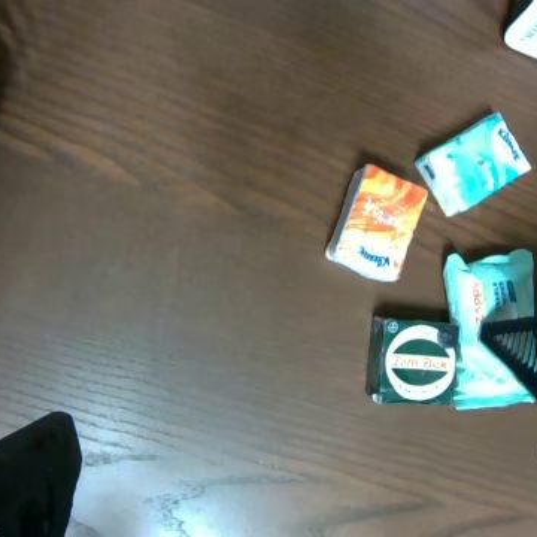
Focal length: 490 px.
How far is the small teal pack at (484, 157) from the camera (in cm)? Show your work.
Actual span ≈ 7.6 cm
Edges: (431, 191), (513, 140)
Span in pixels = √((513 − 431)² + (191 − 140)²) = 97 px
Depth = focal length × actual span / span in pixels = 490 × 7.6 / 97 = 38.4 cm
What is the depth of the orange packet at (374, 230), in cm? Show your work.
Actual span ≈ 7.5 cm
Edges: (359, 272), (394, 176)
Span in pixels = √((394 − 359)² + (272 − 176)²) = 102 px
Depth = focal length × actual span / span in pixels = 490 × 7.5 / 102 = 36.0 cm
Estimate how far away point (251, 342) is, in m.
0.356
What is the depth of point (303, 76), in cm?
37.0
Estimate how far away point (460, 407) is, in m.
0.392
